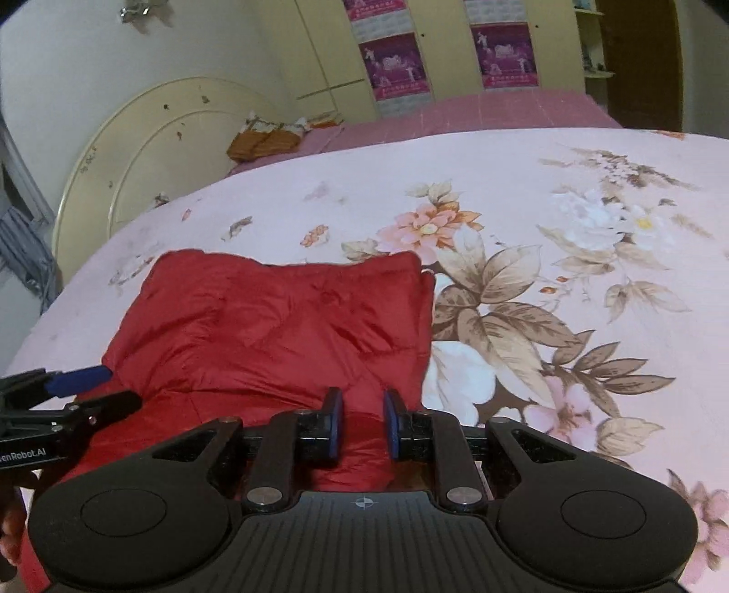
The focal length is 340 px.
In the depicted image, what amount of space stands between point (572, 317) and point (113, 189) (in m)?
1.419

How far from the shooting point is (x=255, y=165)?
1496 mm

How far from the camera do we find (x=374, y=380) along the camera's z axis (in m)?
0.144

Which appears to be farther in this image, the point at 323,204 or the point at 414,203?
the point at 323,204

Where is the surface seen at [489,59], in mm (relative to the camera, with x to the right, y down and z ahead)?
(745, -1619, 1615)

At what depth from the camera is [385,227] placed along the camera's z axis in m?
0.341

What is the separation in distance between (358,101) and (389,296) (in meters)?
2.408

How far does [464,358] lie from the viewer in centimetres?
21.2

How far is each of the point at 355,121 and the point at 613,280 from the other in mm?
2420

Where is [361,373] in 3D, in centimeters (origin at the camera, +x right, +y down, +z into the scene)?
(-0.4, 2.4, 14.5)

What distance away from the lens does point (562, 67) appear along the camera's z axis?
148.7 cm

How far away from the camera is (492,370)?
0.652 ft

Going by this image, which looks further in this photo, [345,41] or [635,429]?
[345,41]

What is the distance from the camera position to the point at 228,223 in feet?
1.549

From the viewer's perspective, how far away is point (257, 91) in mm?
1696

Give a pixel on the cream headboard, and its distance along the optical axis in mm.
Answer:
[151,151], 1090 mm

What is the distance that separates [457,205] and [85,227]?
123.2 centimetres

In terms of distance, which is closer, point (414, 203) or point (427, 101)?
point (414, 203)
